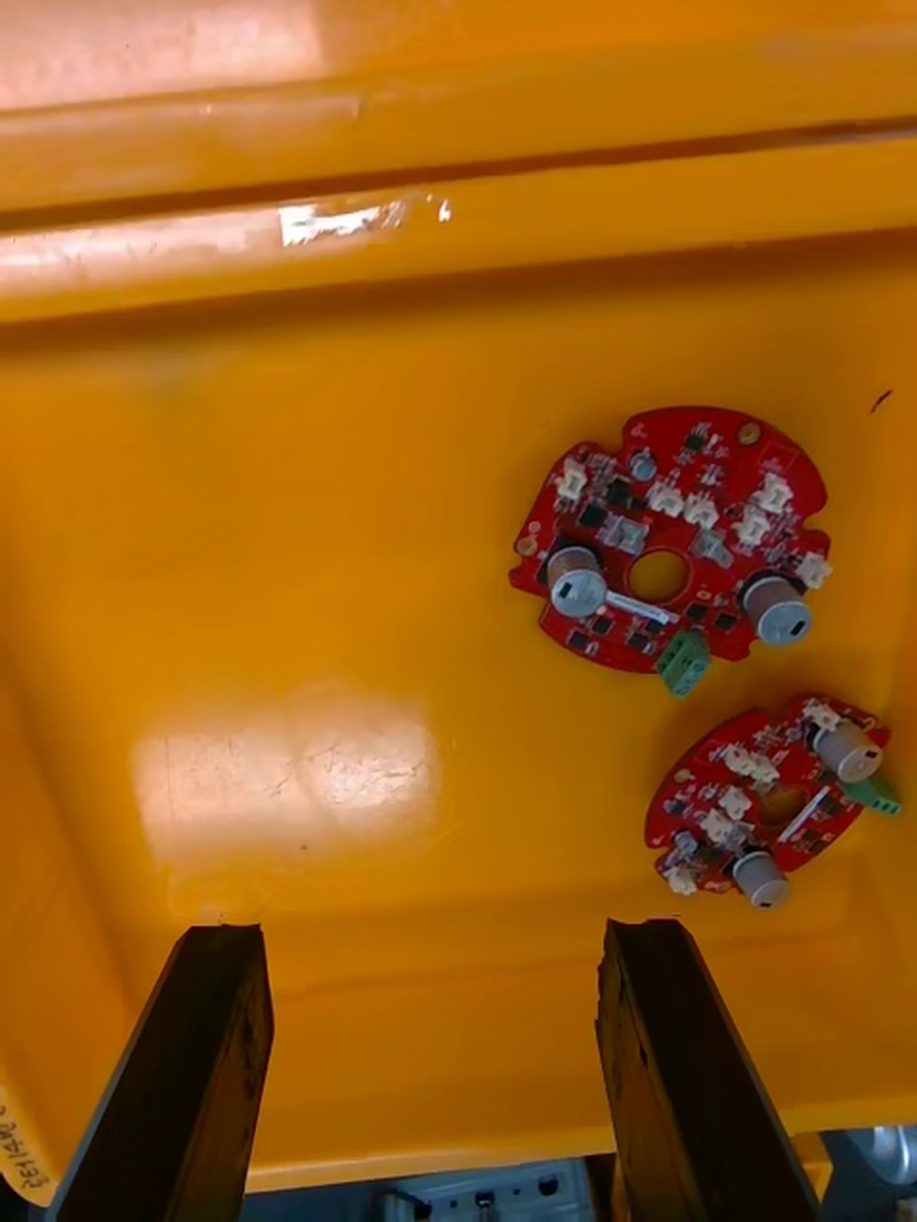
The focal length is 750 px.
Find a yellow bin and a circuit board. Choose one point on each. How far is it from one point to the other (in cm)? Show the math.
Yellow bin: at (281, 375), depth ≈ 20.7 cm
Circuit board: at (730, 503), depth ≈ 21.4 cm
Offset in the image plane ≈ 13.1 cm
Depth offset = 21.4 - 20.7 = 0.7 cm
Straight-line distance = √(offset in the image plane² + depth offset²) = √(13.1² + 0.7²) = 13.1 cm
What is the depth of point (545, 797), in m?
0.275
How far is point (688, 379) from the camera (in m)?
0.212
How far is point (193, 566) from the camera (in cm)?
23.0
